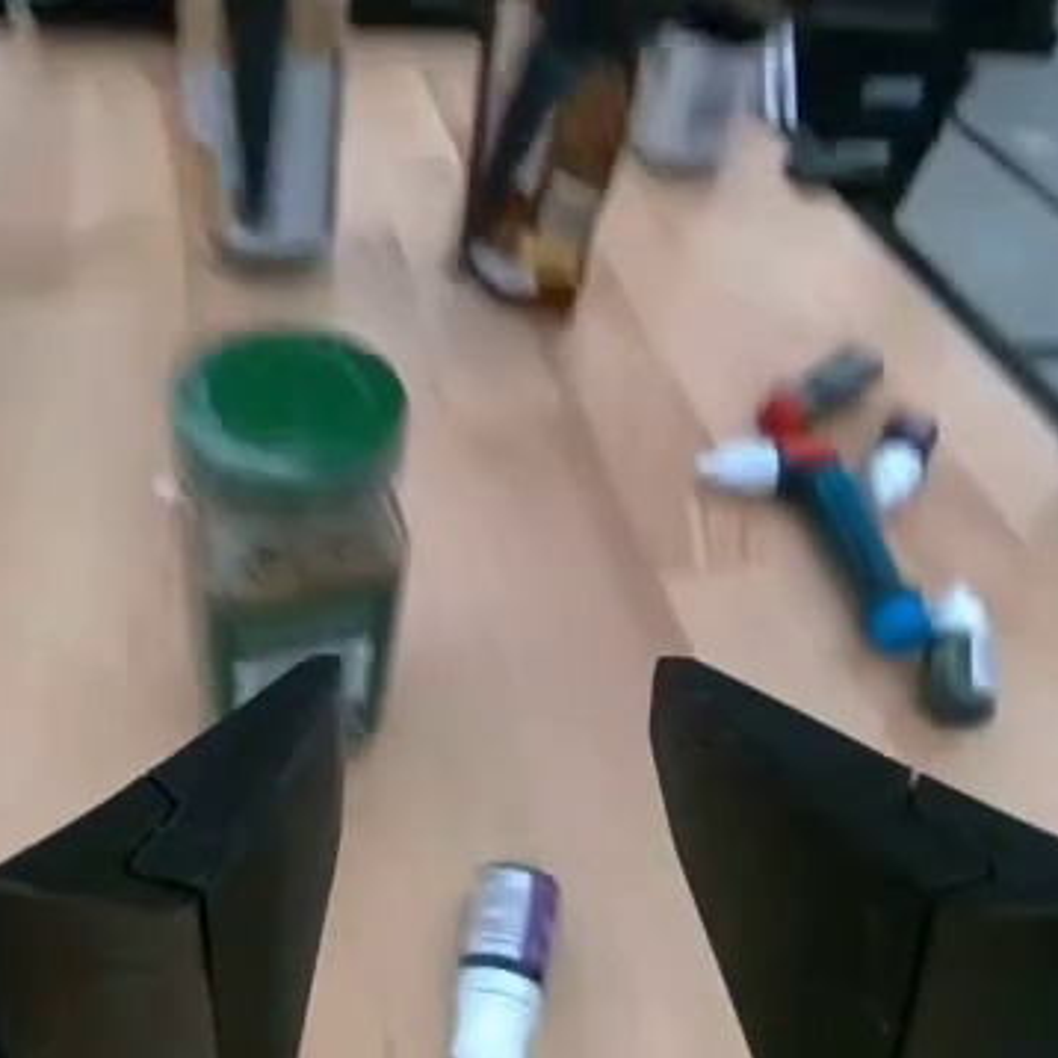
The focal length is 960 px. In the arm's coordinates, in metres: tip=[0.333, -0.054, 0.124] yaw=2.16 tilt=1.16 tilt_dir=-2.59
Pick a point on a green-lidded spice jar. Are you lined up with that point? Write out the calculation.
Green-lidded spice jar: at (288, 397)
Going straight down, the gripper lands: below the picture
Offset right in the picture ≈ -0.034 m
Offset up in the picture ≈ 0.083 m
Picture right, in the arm's axes = (cos(yaw), sin(yaw)) = (cos(2.16), sin(2.16)) = (-0.556, 0.831)
Picture up, in the arm's axes = (-sin(yaw), cos(yaw)) = (-0.831, -0.556)
Move = offset right · picture right + offset up · picture up = -0.034 · (-0.556, 0.831) + 0.083 · (-0.831, -0.556) = (-0.050, -0.074) m
Target = tip + move = (0.333, -0.054) + (-0.050, -0.074) = (0.283, -0.128) m
Length of the move = √((-0.050)² + (-0.074)²) = 0.089 m
Lined up (within 0.02 m)? 0.089 ≥ 0.02, so no
